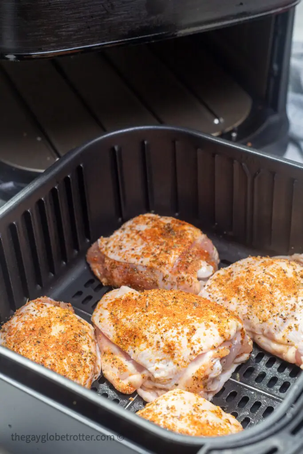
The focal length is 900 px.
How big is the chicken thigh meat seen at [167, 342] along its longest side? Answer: 111mm.
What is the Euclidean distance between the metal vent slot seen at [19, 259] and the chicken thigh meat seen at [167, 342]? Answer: Estimated: 142mm.
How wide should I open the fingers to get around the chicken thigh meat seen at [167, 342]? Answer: Probably around 76mm.
